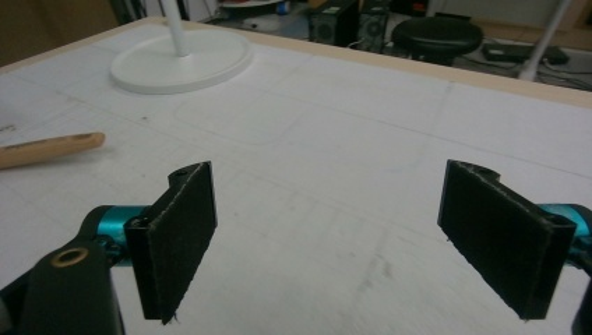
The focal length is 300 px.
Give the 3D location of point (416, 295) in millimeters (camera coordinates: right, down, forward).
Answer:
(75, 80, 188)

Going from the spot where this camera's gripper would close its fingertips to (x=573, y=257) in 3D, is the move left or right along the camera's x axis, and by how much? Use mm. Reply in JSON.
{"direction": "right", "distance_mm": 53}

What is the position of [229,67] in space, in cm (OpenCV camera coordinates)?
(-9.1, -13.7, 41.9)

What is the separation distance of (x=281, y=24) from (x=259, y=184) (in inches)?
103.80

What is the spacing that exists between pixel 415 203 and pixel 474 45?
3.448ft

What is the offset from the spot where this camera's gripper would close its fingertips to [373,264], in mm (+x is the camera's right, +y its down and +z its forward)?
(44, 59, 92)

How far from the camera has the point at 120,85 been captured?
41.0 centimetres

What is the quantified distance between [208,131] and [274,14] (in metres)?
2.849

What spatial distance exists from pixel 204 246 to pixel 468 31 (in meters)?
1.293

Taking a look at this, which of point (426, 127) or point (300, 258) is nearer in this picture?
point (300, 258)

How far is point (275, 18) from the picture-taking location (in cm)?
272.2

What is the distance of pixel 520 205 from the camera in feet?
0.224

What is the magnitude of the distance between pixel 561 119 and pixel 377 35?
1.552 metres

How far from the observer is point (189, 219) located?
0.270 feet

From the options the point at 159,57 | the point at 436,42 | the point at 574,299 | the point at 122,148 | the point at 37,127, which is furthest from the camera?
the point at 436,42

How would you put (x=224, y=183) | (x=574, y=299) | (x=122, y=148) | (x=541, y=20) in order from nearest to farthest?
(x=574, y=299) → (x=224, y=183) → (x=122, y=148) → (x=541, y=20)

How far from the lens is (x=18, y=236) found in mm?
233

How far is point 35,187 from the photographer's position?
272 mm

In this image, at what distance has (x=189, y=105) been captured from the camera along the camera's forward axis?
1.213 feet

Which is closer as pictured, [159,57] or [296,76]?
[296,76]

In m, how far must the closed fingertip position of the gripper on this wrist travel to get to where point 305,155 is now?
0.179

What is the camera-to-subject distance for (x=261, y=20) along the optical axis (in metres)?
2.696

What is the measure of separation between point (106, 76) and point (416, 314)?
0.490 m

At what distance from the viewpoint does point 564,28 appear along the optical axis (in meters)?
1.881

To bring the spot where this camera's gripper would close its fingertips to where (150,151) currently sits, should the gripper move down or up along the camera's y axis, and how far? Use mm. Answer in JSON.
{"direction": "up", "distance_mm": 22}

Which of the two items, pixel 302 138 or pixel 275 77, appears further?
pixel 275 77

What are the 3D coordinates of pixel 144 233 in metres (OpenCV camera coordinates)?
(-0.032, 0.014, 0.064)
